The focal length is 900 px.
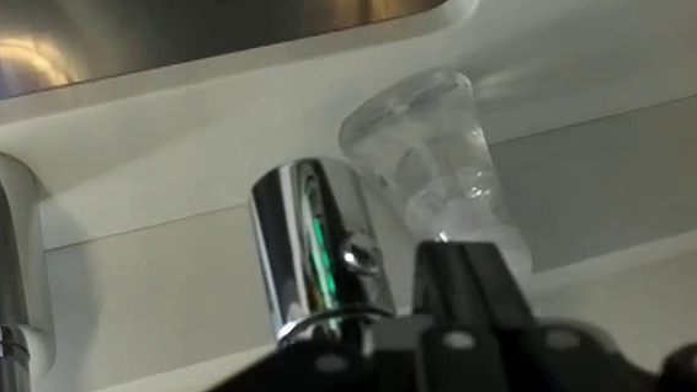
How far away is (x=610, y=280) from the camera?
1.802 feet

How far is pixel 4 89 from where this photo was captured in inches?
20.61

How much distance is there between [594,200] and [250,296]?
0.221 m

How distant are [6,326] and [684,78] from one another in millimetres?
446

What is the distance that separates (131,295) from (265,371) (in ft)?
1.311

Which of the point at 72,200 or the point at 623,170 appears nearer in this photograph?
the point at 72,200

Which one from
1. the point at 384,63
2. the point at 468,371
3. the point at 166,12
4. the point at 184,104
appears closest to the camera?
the point at 468,371

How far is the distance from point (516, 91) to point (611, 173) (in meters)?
0.082

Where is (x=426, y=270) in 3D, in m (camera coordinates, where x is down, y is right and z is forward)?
(0.013, 0.014, 0.159)

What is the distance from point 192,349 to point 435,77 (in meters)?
0.204

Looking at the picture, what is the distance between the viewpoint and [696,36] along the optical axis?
57.7cm

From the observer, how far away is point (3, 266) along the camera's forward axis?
412 mm

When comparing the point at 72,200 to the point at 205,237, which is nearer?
the point at 72,200

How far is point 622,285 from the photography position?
1.799ft

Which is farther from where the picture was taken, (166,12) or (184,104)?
(166,12)

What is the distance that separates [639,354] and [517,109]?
16.4cm

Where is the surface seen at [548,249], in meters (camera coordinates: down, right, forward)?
(0.032, 0.117, 0.540)

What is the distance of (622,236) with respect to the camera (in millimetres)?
550

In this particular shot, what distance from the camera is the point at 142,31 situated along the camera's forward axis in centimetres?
55.1

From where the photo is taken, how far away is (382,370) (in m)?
0.128

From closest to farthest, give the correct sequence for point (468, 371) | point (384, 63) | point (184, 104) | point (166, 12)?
point (468, 371), point (184, 104), point (384, 63), point (166, 12)

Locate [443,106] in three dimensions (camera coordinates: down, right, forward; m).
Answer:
(-0.050, 0.053, 0.515)

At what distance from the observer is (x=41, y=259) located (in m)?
0.439
